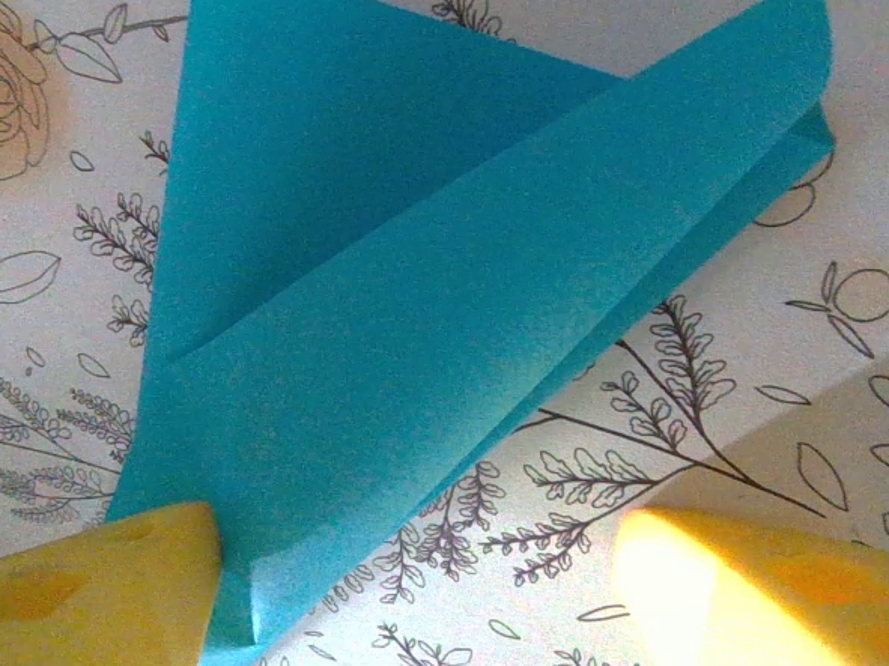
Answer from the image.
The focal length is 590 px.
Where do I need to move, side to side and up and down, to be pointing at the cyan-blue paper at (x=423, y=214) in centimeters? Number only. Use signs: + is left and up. +0.1, +4.9
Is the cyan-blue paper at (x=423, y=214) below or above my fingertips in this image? above
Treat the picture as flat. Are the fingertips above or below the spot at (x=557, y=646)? above
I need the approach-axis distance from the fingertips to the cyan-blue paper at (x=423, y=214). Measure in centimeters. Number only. 0.9
